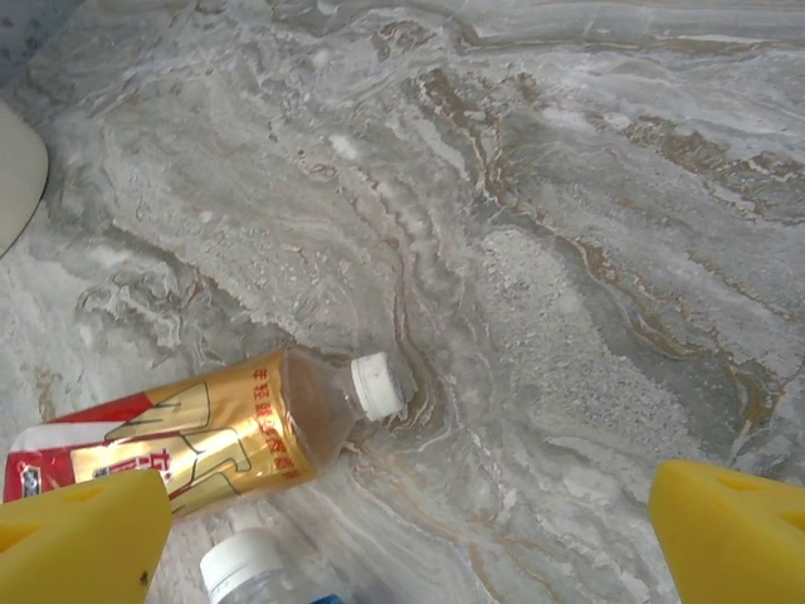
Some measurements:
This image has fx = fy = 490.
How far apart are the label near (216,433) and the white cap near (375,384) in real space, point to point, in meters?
0.071 meters
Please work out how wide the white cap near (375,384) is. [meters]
0.018 meters
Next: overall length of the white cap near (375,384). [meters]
0.028 meters
